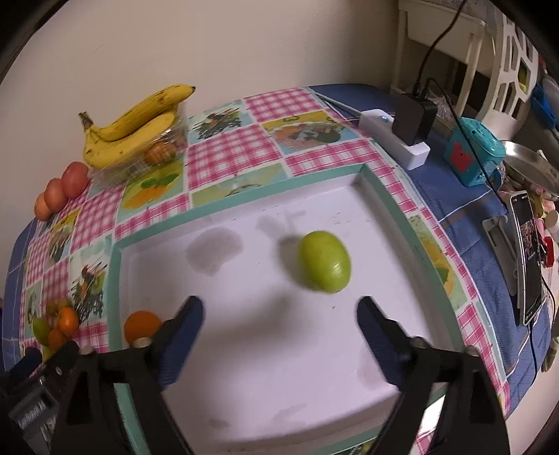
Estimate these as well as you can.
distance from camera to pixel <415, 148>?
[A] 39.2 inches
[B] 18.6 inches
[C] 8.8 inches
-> [C] 8.8 inches
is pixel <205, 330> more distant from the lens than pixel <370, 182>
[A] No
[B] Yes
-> [A] No
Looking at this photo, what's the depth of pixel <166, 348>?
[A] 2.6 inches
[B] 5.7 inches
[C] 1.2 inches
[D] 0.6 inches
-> [A] 2.6 inches
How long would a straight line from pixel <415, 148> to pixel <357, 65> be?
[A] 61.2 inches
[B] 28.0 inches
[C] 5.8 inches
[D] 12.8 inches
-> [D] 12.8 inches
